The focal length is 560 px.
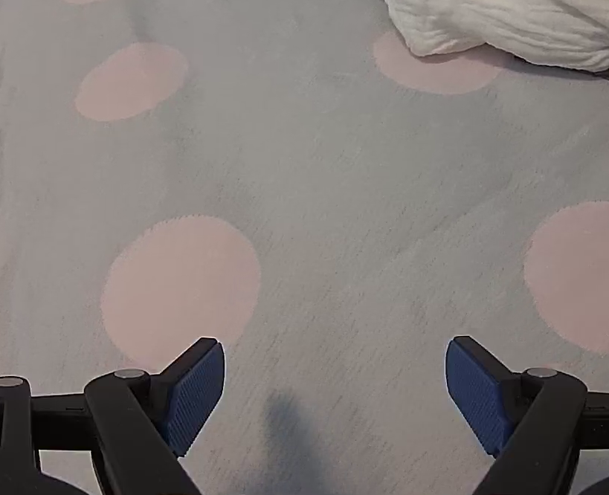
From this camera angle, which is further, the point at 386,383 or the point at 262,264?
the point at 262,264

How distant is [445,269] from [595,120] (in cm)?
12.0

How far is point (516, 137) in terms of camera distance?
0.823 ft

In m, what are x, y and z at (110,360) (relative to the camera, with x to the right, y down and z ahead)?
(-0.082, 0.048, 0.220)

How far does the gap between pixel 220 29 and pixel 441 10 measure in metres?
0.139

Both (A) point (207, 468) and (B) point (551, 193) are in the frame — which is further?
(B) point (551, 193)

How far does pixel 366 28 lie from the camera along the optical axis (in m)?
0.307

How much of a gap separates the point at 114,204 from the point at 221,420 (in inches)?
4.88

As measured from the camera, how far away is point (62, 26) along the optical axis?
367 mm

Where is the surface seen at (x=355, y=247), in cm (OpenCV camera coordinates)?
(2.2, 0.0, 23.4)

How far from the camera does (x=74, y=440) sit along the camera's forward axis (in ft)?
0.315

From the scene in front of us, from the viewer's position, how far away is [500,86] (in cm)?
26.9

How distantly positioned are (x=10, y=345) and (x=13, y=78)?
212 millimetres

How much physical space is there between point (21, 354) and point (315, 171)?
0.162 metres

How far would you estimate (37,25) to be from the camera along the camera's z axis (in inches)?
14.78

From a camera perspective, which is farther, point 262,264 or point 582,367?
point 262,264

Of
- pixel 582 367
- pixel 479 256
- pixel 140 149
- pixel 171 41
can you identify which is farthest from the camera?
pixel 171 41

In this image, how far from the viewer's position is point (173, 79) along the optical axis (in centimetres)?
30.9

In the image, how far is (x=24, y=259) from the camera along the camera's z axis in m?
0.256

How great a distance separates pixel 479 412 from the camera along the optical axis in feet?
0.390

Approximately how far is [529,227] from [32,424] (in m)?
0.205

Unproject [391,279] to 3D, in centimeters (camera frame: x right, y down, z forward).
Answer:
(3.5, 1.3, 22.3)

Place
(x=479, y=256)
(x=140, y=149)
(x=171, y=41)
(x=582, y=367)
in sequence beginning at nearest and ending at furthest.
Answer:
(x=582, y=367)
(x=479, y=256)
(x=140, y=149)
(x=171, y=41)
